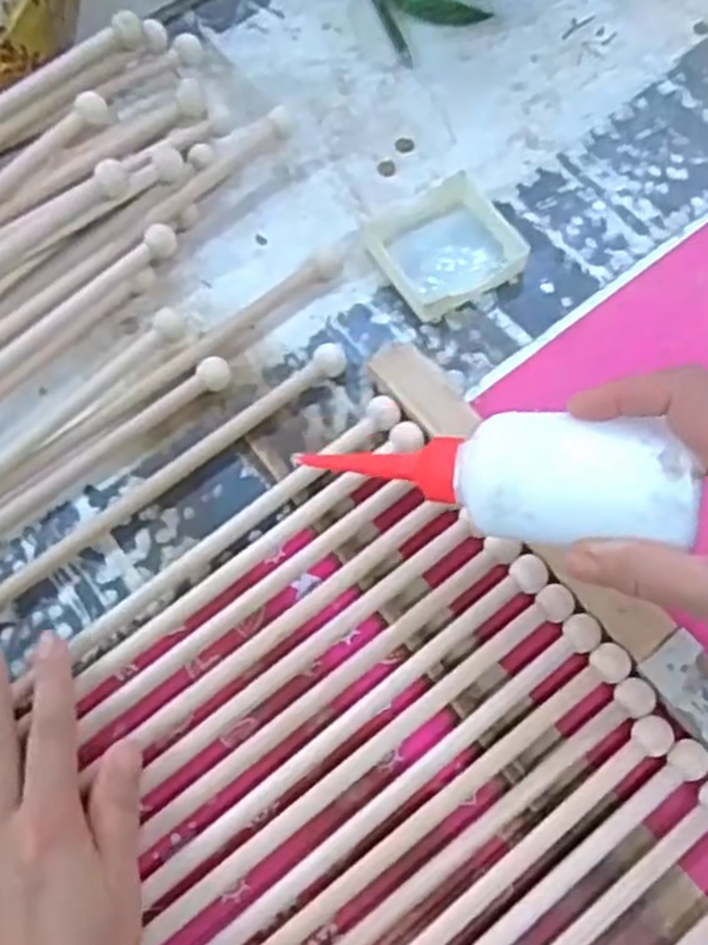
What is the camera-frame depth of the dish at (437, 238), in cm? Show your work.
Edges: (386, 279), (503, 216)
Real size across the line of sight ~ 8.0 cm
Apparent size = sqrt((503 - 386)**2 + (279 - 216)**2) = 133 px
Focal length ~ 850 px
Distance = focal length * real size / apparent size = 850 * 8.0 / 133 = 51.1 cm
